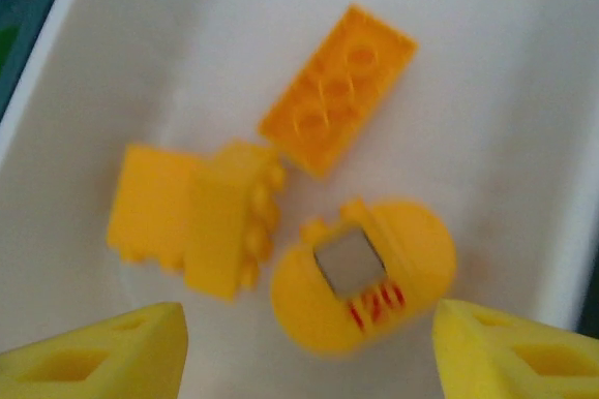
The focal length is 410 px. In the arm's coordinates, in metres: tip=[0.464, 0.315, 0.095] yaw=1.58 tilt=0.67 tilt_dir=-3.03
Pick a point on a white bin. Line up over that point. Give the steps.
White bin: pixel (493, 44)
Spot straight below the gripper: (319, 303)
Gap right in the picture ≈ 0.073 m
Gap up in the picture ≈ 0.099 m
Picture right, in the arm's axes = (cos(yaw), sin(yaw)) = (cos(1.58), sin(1.58)) = (-0.009, 1.000)
Picture up, in the arm's axes = (-sin(yaw), cos(yaw)) = (-1.000, -0.009)
Move = gap right * picture right + gap up * picture up = 0.073 * (-0.009, 1.000) + 0.099 * (-1.000, -0.009) = (-0.100, 0.072) m
New position = tip + move = (0.464, 0.315) + (-0.100, 0.072) = (0.364, 0.387) m
Distance to move = sqrt((-0.100)^2 + 0.072^2) = 0.123 m
Already lined up (within 0.02 m)? 0.123 >= 0.02, so no
